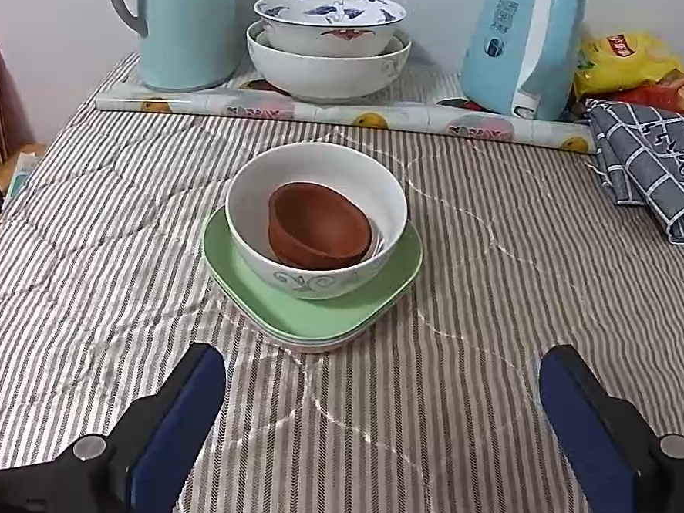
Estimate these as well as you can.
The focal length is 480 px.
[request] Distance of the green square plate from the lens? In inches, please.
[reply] 12.5
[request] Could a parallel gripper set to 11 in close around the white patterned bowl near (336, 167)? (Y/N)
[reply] Y
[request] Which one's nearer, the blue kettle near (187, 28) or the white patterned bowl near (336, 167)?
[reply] white patterned bowl
